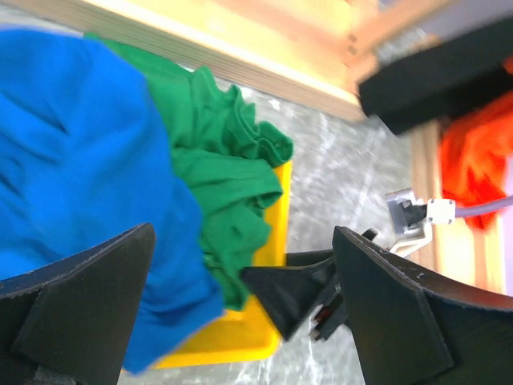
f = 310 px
Q1. How far off is the yellow tray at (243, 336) from whoever took this picture (cm)?
A1. 34.0 centimetres.

